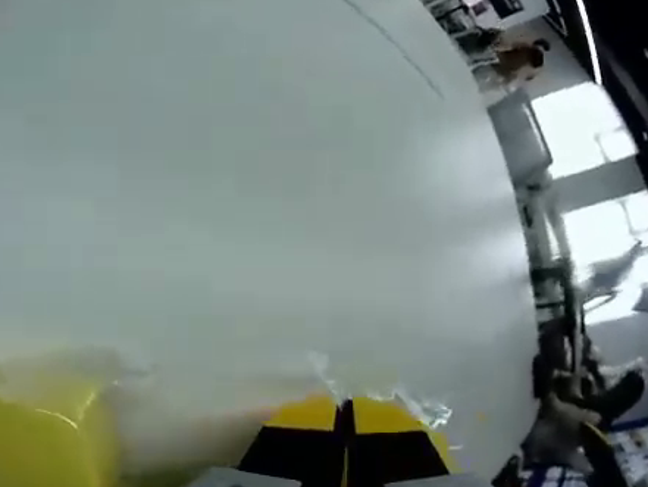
For this image, determine the depth of the spot at 562,86.
1) 363 cm
2) 645 cm
1) 363 cm
How much is the distance from the spot at 517,361 to the spot at 576,112?
1) 535 cm
2) 334 cm
1) 535 cm
Please report the distance between the lens and the spot at 517,361.
1) 81 cm
2) 21 cm
3) 41 cm
4) 161 cm
3) 41 cm
Which is the closer of the two, the spot at 184,64 or the spot at 516,437?
1) the spot at 516,437
2) the spot at 184,64
2) the spot at 184,64
What's the distance to the spot at 507,74 from the camera position?
1) 118 cm
2) 57 cm
3) 245 cm
3) 245 cm
Verify: the spot at 576,112 has smaller depth from the camera than the spot at 465,30.
1) Yes
2) No
2) No
